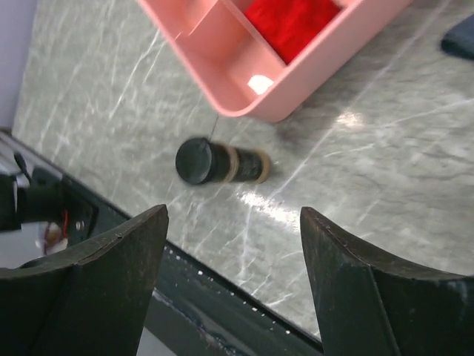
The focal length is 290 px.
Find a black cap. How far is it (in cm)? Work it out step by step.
Position in the image: (195, 162)
Opposite edges: (195, 138), (195, 184)
Apparent size = 184 - 138 = 46 px
Physical size ≈ 3.6 cm
Distance from the camera = focal length × physical size / apparent size = 290 × 3.6 / 46 = 22.7 cm
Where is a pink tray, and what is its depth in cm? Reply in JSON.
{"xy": [242, 77], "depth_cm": 32.9}
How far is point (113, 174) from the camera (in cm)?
44.2
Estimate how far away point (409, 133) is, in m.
0.250
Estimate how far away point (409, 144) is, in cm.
24.9
